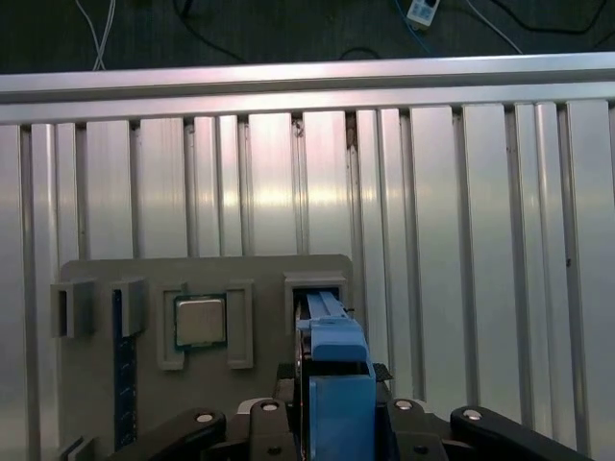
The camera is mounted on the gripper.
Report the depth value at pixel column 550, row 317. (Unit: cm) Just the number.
28

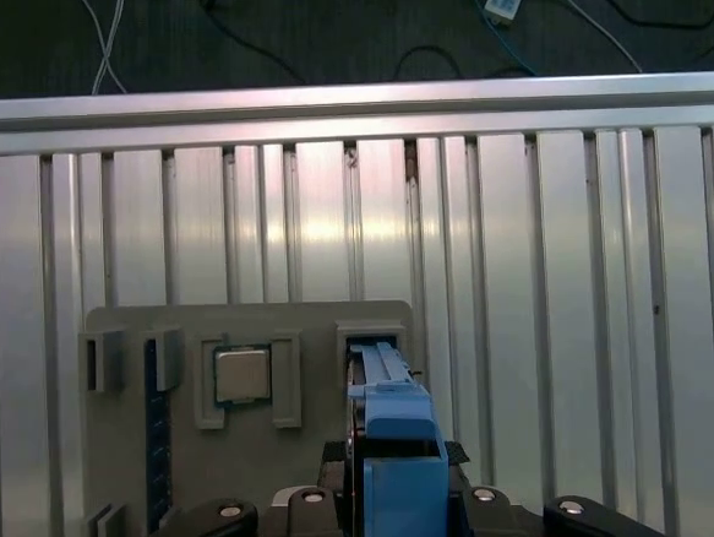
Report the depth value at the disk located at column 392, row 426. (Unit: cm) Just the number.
13

